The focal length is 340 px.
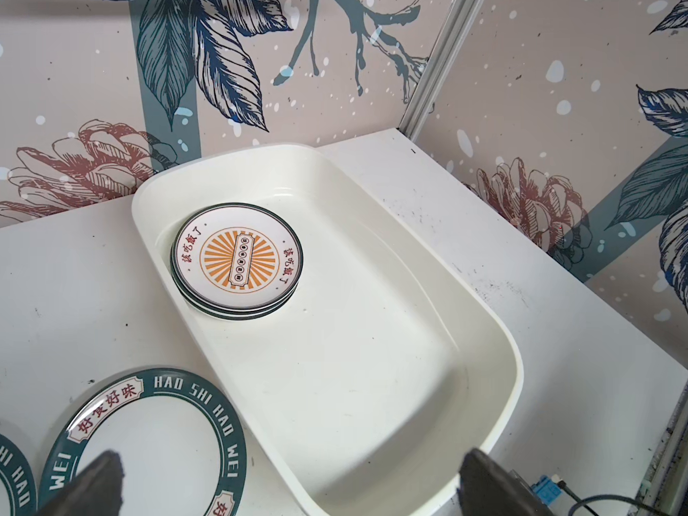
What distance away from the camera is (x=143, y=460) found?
1.007 ft

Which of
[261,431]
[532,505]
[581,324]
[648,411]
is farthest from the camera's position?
[581,324]

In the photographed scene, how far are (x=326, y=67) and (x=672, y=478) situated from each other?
77.0 cm

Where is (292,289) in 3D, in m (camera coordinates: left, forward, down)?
(0.073, 0.461, 0.039)

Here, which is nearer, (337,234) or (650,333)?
(337,234)

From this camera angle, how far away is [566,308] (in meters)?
0.665

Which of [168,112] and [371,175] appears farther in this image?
[371,175]

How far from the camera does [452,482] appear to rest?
31.5 centimetres

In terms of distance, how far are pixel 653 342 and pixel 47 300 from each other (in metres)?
0.936

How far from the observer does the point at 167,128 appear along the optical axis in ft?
1.675

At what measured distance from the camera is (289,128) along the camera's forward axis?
689 millimetres

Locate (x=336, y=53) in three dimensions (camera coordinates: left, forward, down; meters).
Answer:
(0.020, 0.652, -0.351)

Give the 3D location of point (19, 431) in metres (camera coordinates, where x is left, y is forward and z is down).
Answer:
(0.316, 0.285, 0.158)

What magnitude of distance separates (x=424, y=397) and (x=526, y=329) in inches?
9.46

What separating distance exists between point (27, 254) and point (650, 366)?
94.5 centimetres

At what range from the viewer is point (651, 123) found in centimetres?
64.0

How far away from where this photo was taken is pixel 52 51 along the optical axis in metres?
0.355

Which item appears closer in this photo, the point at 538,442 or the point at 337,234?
the point at 538,442

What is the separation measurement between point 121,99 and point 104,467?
50.7cm

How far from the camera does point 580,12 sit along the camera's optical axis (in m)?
0.657

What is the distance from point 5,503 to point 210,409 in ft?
0.602

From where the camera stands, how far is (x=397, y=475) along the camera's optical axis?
383 mm

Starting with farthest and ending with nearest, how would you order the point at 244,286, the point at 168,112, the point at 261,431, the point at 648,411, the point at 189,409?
the point at 648,411 → the point at 168,112 → the point at 244,286 → the point at 189,409 → the point at 261,431
